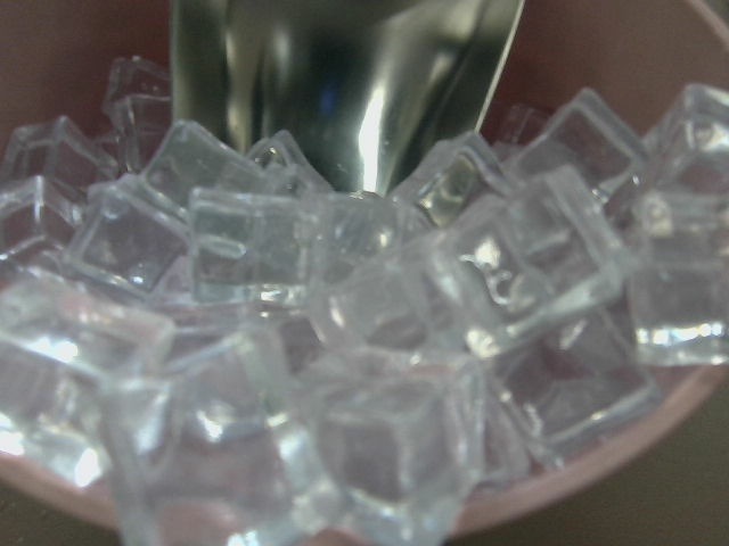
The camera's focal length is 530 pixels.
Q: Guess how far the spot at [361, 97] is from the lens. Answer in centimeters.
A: 12.6 centimeters
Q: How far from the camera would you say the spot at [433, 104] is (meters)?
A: 0.123 meters
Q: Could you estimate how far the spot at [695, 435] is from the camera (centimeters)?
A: 19.4 centimeters
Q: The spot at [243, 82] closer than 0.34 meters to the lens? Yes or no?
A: Yes
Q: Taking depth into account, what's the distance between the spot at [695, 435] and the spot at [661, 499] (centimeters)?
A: 2.8 centimeters
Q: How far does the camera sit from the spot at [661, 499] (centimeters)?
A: 18.4 centimeters
